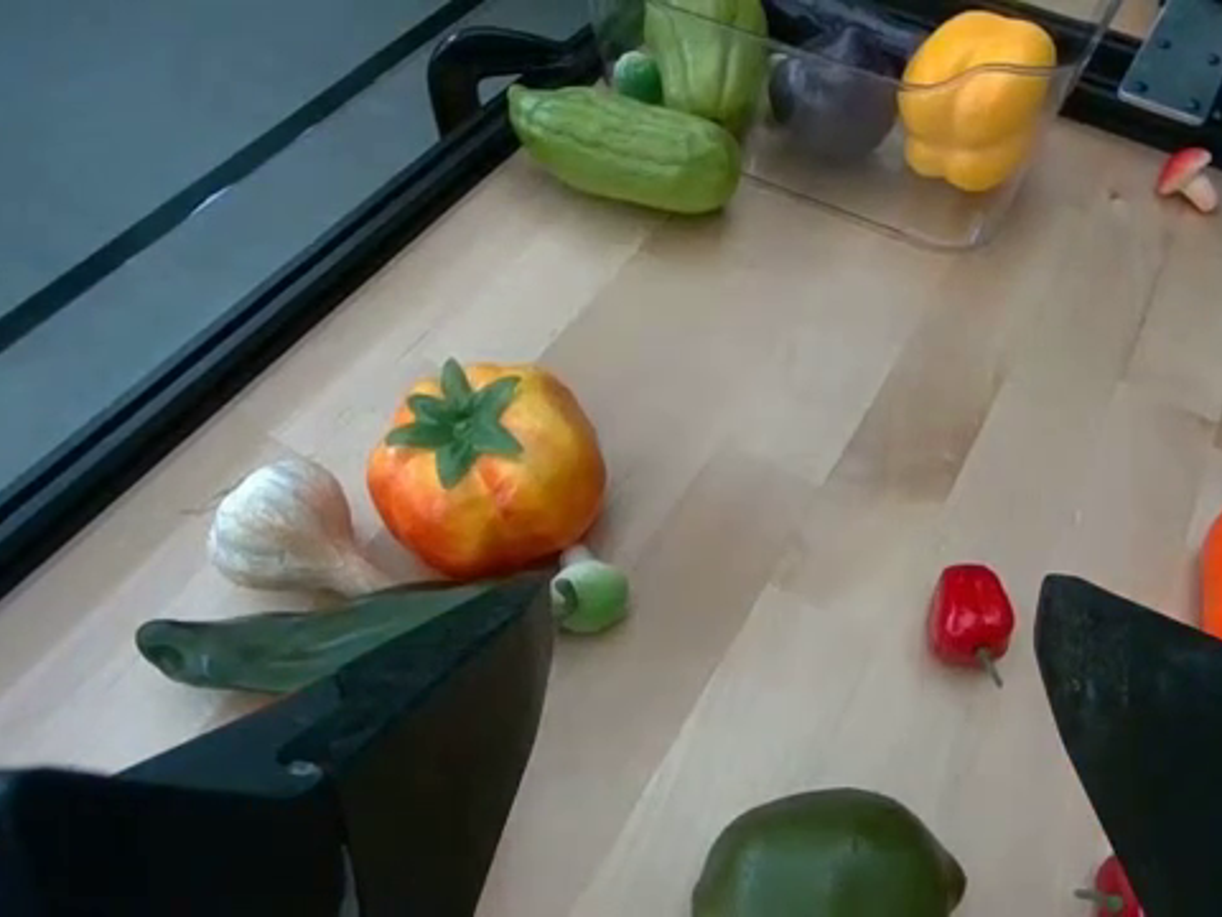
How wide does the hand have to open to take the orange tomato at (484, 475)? It's about 7.5 centimetres across.
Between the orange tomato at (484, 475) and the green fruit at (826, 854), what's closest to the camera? Looks like the green fruit.
